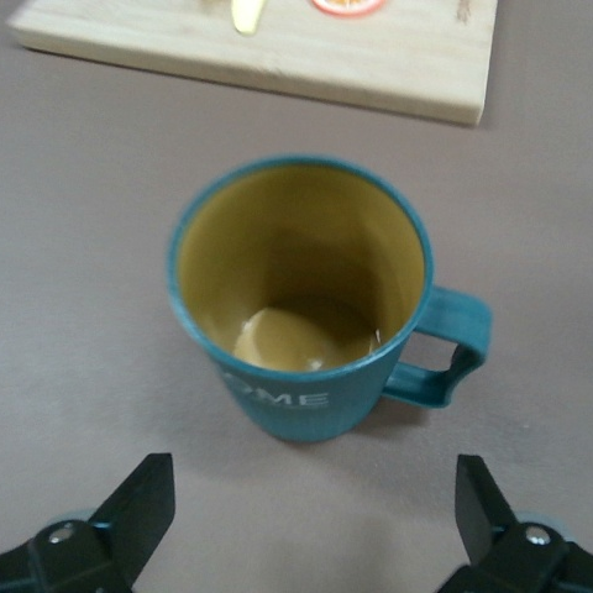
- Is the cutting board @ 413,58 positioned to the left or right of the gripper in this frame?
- Right
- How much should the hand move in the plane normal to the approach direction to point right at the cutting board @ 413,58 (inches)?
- 2 in to the right / 8 in up
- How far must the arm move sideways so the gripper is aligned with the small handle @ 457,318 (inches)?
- 2 in to the right
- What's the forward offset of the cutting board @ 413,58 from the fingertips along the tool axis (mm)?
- 174 mm
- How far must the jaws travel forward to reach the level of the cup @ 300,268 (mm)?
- 57 mm
